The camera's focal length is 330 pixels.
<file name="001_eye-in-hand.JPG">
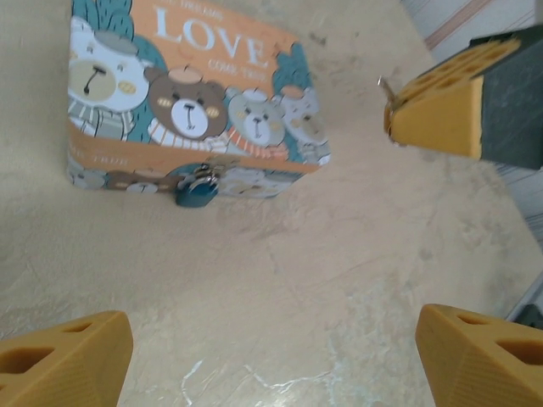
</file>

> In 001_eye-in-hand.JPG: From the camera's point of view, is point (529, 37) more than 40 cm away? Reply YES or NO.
NO
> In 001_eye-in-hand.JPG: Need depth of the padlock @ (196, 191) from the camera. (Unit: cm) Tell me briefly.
23.8 cm from the camera.
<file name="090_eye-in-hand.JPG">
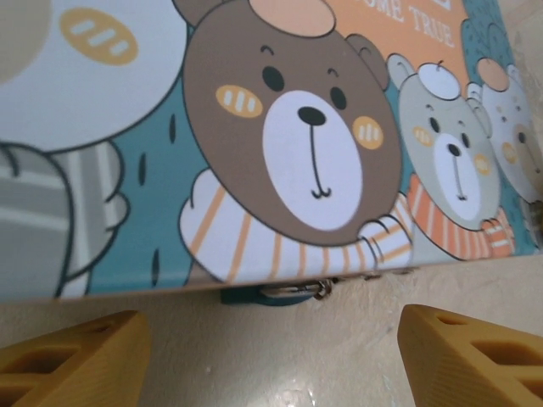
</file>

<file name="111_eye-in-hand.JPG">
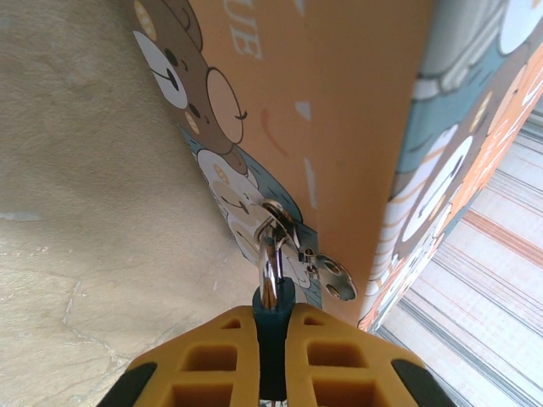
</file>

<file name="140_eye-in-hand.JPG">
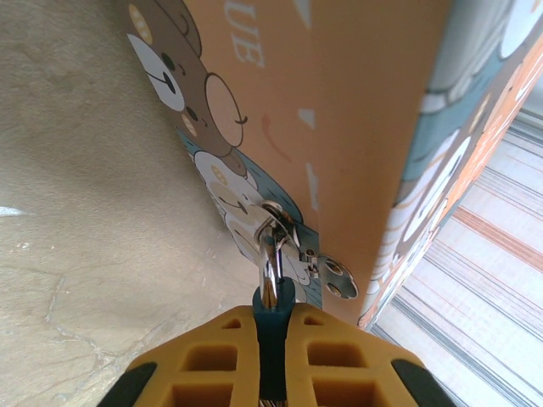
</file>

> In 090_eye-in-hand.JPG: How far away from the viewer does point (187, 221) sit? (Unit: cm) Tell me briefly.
Roughly 4.6 cm from the viewpoint.
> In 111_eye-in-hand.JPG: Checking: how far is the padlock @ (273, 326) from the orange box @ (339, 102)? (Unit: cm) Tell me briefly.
roughly 5.4 cm
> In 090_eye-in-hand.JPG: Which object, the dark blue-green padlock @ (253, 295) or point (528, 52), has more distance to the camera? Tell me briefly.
The farther one is point (528, 52).
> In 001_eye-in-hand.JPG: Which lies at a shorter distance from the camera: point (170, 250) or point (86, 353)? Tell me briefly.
Point (86, 353) is nearer the lens.
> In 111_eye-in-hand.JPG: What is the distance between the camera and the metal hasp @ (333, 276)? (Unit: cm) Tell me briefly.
Around 10.0 cm.
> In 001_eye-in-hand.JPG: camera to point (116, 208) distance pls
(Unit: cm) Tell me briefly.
23.0 cm.
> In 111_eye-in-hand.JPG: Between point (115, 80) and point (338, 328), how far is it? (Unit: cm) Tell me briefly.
Somewhere around 8.7 cm.
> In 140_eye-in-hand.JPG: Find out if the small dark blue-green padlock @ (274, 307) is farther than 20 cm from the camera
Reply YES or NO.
NO
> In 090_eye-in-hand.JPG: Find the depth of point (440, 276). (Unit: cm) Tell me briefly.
19.6 cm.
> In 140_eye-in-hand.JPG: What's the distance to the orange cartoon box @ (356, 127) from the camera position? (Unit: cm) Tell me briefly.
5.5 cm from the camera.
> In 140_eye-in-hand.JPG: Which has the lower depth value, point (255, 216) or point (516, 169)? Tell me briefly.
That's point (255, 216).
